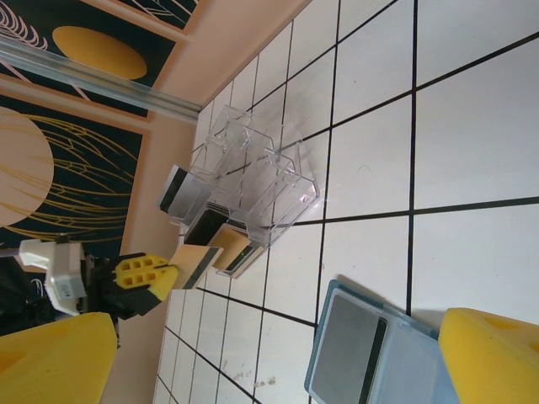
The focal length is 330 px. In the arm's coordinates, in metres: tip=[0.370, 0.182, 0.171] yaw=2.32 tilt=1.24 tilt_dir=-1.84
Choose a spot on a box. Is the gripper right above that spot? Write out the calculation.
Box: at (257, 177)
Where the gripper would land: right of the picture
Gap right in the picture ≈ -0.268 m
Gap up in the picture ≈ 0.238 m
Picture right, in the arm's axes = (cos(yaw), sin(yaw)) = (cos(2.32), sin(2.32)) = (-0.681, 0.732)
Picture up, in the arm's axes = (-sin(yaw), cos(yaw)) = (-0.732, -0.681)
Move = gap right * picture right + gap up * picture up = -0.268 * (-0.681, 0.732) + 0.238 * (-0.732, -0.681) = (0.008, -0.358) m
New position = tip + move = (0.370, 0.182) + (0.008, -0.358) = (0.378, -0.176) m
Length of the move = sqrt(0.008^2 + (-0.358)^2) = 0.358 m
Lined up (within 0.02 m)? 0.358 >= 0.02, so no
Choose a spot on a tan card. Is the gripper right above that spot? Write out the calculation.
Tan card: at (192, 265)
Where the gripper would land: right of the picture
Gap right in the picture ≈ -0.287 m
Gap up in the picture ≈ 0.104 m
Picture right, in the arm's axes = (cos(yaw), sin(yaw)) = (cos(2.32), sin(2.32)) = (-0.681, 0.732)
Picture up, in the arm's axes = (-sin(yaw), cos(yaw)) = (-0.732, -0.681)
Move = gap right * picture right + gap up * picture up = -0.287 * (-0.681, 0.732) + 0.104 * (-0.732, -0.681) = (0.119, -0.281) m
New position = tip + move = (0.370, 0.182) + (0.119, -0.281) = (0.489, -0.099) m
Length of the move = sqrt(0.119^2 + (-0.281)^2) = 0.305 m
Lined up (within 0.02 m)? 0.305 >= 0.02, so no
